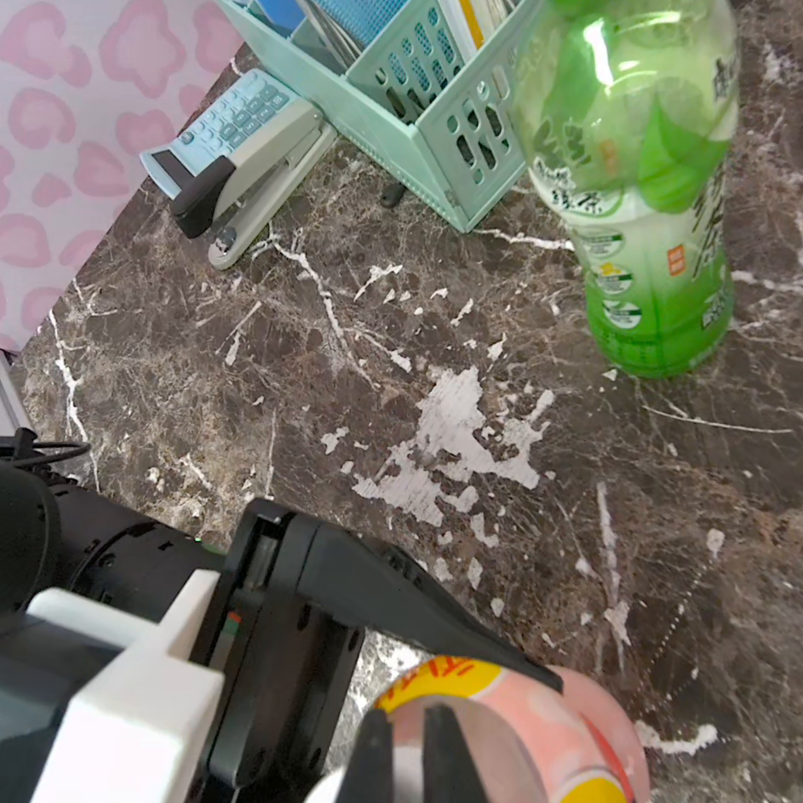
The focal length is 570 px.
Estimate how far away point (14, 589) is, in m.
0.185
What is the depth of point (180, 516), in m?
0.441
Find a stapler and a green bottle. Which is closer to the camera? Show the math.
Stapler: pixel (230, 171), depth ~ 46.7 cm
Green bottle: pixel (627, 65), depth ~ 15.5 cm
Compare the depths: 15.5 < 46.7
Closer to the camera: green bottle
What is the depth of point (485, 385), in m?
0.355
